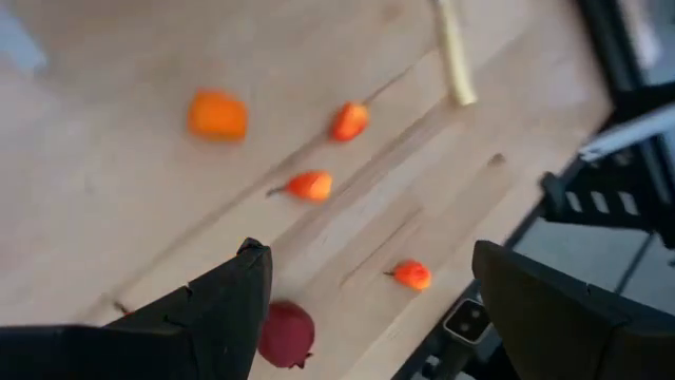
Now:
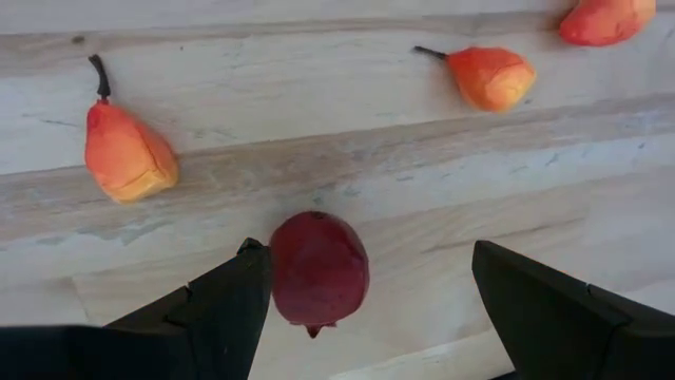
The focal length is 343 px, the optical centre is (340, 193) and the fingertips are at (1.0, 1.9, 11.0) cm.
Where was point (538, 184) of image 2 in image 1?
[379, 209]
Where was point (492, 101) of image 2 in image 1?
[316, 198]
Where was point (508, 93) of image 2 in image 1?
[322, 191]
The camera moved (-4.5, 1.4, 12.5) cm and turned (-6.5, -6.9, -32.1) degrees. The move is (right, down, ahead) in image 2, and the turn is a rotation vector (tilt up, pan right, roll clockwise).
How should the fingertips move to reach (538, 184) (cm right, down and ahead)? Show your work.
Match in image 1: (379, 209)
Lens distortion: small
Corrected for the turn = (379, 209) rotated by (6.5, 6.9, 32.1) degrees = (415, 202)
Shift in x = 415 − 538 = -123 px
Pixels from centre = 415 − 340 = 75 px
Depth = (focal length × move right − pixels from centre × move ahead) ÷ shift = (343 × (-4.5) − 75 × 12.5) ÷ (-123) = (-1543.5 − 937.5) ÷ (-123) = -2481 ÷ (-123) = 20.2 cm
Right of the camera ≈ 11.8 cm
Down from the camera ≈ -0.6 cm
From the fingertips = (right, down, depth) − fingertips = (11.8, -0.6, 20.2) − (1.0, 1.9, 11.0) = (10.8, -2.5, 9.2) cm
If I closed now, would that point be between the fingertips? no
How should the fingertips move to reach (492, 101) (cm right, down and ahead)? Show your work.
Match in image 1: (316, 198)
Lens distortion: small
Corrected for the turn = (316, 198) rotated by (6.5, 6.9, 32.1) degrees = (367, 159)
Shift in x = 367 − 492 = -125 px
Pixels from centre = 367 − 340 = 27 px
Depth = (focal length × move right − pixels from centre × move ahead) ÷ shift = (343 × (-4.5) − 27 × 12.5) ÷ (-125) = (-1543.5 − 337.5) ÷ (-125) = -1881 ÷ (-125) = 15.0 cm
Right of the camera = (x − centre x) × depth ÷ focal length = (492 − 340) × 15.0 ÷ 343 = 6.6 cm
Down from the camera = (y − centre y) × depth ÷ focal length = (101 − 193) × 15.0 ÷ 343 = -4.0 cm
From the fingertips = (right, down, depth) − fingertips = (6.6, -4.0, 15.0) − (1.0, 1.9, 11.0) = (5.6, -5.9, 4.0) cm
If I closed now, would that point be between the fingertips? no
